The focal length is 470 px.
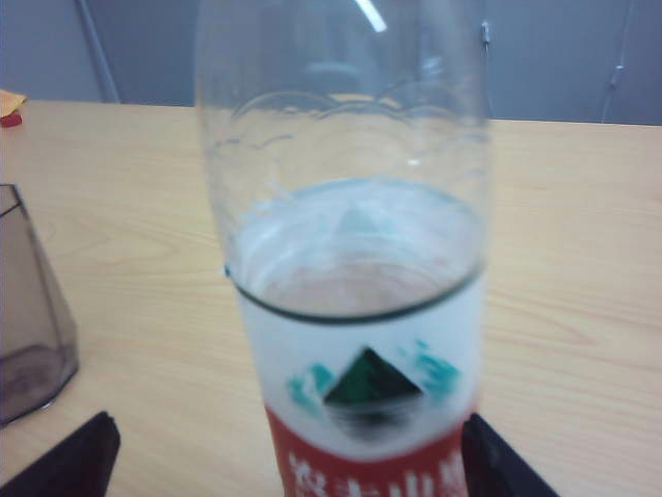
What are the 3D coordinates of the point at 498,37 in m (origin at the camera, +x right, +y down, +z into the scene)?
(0.544, -0.684, 1.536)

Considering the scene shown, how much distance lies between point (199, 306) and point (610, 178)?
35.9cm

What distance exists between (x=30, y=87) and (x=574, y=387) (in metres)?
2.38

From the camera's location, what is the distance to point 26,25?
75.87 inches

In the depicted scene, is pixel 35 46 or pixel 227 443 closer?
pixel 227 443

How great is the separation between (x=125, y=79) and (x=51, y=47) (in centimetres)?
32.8

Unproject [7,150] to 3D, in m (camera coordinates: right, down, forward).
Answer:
(-0.445, -0.135, 0.657)

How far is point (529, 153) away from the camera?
47.7 cm

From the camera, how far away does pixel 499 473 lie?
0.263 feet

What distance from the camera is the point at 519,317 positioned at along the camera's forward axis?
0.27 m

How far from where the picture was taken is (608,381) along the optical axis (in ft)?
0.75

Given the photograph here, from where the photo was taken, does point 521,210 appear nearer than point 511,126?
Yes

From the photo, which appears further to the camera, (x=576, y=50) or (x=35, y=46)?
(x=35, y=46)

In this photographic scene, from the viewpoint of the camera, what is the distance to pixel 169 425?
231mm

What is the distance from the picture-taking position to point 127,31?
2.14 m

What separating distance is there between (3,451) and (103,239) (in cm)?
21.0

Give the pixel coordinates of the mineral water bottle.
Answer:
(356,343)

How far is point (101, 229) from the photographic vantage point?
1.380 ft
